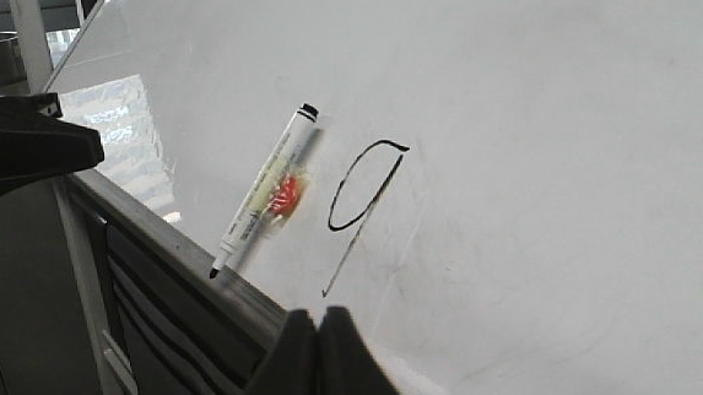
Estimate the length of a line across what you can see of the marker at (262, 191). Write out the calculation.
Actual span: about 13.8 cm
Edge pixels: (212, 277), (314, 106)
Span in the image = sqrt((314 - 212)^2 + (277 - 106)^2) = 199 px
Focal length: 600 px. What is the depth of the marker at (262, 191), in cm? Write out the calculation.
Depth = focal length * actual span / span in the image = 600 * 13.8 / 199 = 41.6 cm
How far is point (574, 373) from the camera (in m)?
0.25
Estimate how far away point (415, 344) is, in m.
0.31
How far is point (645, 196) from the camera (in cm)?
26.7
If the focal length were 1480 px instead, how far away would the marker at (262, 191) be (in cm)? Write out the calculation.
Depth = focal length * actual span / span in the image = 1480 * 13.8 / 199 = 102.6 cm
